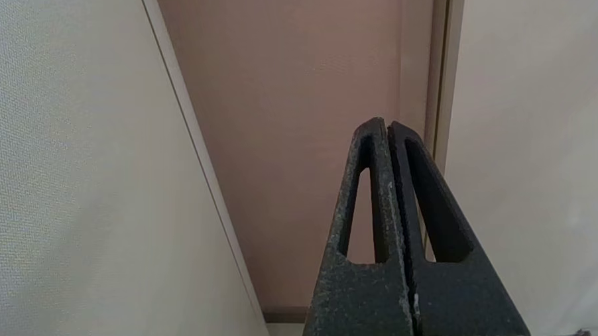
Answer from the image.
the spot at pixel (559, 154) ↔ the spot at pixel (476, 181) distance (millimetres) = 110
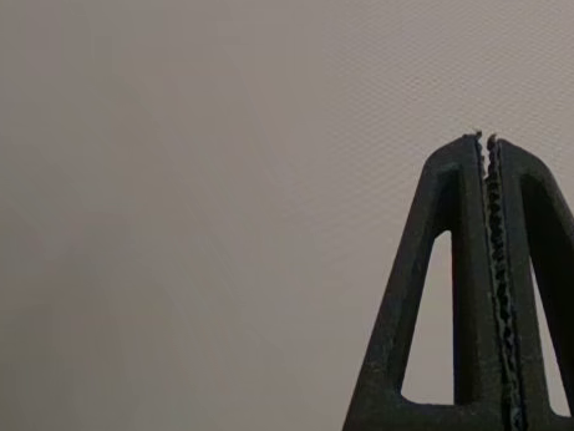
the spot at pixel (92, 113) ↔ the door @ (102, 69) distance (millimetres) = 31
